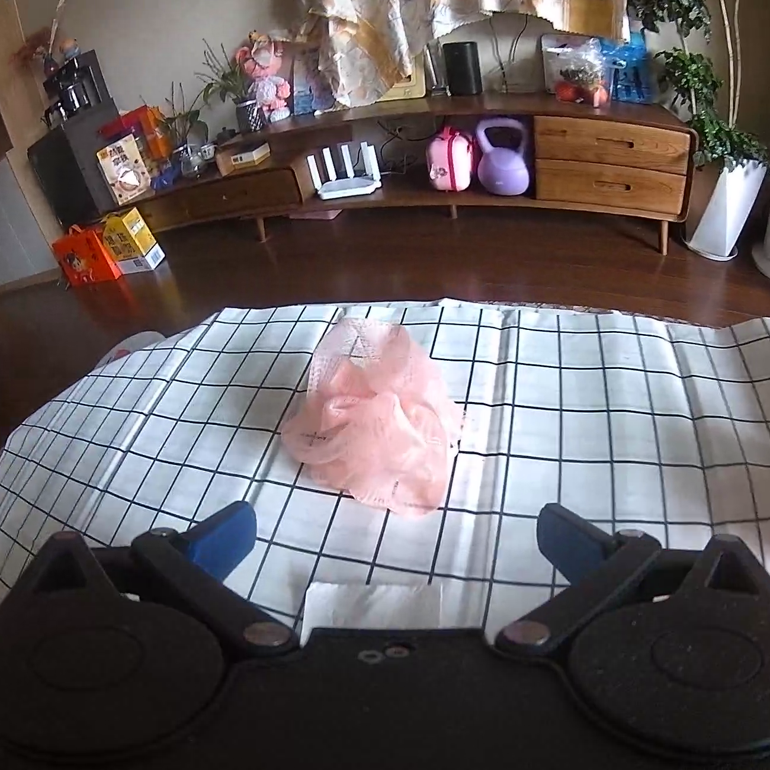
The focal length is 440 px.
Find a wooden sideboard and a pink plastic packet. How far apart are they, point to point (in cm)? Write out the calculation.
Wooden sideboard: pixel (616, 159), depth ≈ 105.3 cm
Pink plastic packet: pixel (377, 426), depth ≈ 23.8 cm
Offset across the image ≈ 99.0 cm
Depth offset = 105.3 − 23.8 = 81.5 cm
Distance = √(offset across the image² + depth offset²) = √(99.0² + 81.5²) = 128.2 cm
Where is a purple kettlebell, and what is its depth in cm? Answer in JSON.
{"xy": [501, 172], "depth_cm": 121.4}
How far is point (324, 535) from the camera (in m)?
0.283
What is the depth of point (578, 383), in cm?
33.3
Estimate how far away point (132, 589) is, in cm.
7.7
